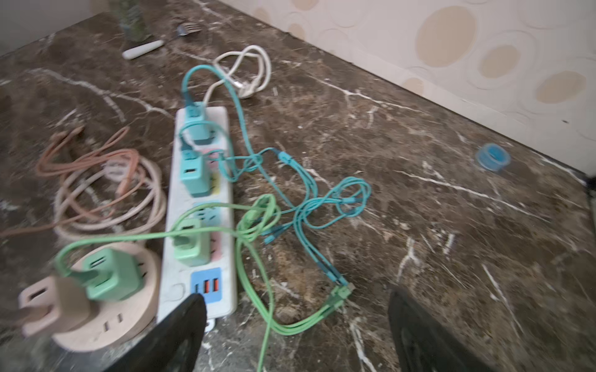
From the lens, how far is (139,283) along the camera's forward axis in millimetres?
227

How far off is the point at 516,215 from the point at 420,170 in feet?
0.569

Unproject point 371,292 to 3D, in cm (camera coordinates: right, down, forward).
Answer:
(9.9, 13.8, 28.1)

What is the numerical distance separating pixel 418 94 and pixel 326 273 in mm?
478

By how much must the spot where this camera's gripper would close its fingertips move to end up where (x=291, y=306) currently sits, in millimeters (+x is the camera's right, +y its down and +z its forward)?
(-7, 95, 169)

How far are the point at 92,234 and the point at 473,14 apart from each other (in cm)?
70.4

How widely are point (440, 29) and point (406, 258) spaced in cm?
43.2

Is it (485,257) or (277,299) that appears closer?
(277,299)

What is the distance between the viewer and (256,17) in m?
0.598

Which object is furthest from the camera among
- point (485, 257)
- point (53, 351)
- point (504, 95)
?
point (504, 95)

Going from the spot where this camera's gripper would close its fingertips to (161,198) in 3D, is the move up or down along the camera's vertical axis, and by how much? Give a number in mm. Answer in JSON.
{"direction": "up", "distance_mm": 31}

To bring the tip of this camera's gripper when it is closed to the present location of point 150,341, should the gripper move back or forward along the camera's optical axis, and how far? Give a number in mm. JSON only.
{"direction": "back", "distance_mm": 31}

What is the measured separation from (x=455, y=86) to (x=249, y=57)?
0.473 m

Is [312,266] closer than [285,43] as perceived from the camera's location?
Yes

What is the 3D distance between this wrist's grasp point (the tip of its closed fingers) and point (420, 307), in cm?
5.0

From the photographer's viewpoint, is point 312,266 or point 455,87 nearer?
point 312,266

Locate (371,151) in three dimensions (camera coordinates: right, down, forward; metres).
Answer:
(0.139, -0.057, 0.395)

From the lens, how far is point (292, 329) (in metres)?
0.245

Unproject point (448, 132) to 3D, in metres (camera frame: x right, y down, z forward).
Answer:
(0.317, -0.101, 0.440)

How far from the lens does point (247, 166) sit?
13.40 inches

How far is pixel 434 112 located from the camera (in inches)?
18.34

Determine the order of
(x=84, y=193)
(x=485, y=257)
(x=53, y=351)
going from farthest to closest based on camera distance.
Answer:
(x=485, y=257) > (x=84, y=193) > (x=53, y=351)

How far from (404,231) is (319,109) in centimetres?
26.4

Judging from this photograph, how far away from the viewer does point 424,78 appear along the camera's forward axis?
49.4cm

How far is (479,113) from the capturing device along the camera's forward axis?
1.583 ft

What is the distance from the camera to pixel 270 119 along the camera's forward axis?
403 mm

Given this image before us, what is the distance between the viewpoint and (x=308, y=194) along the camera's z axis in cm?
33.1
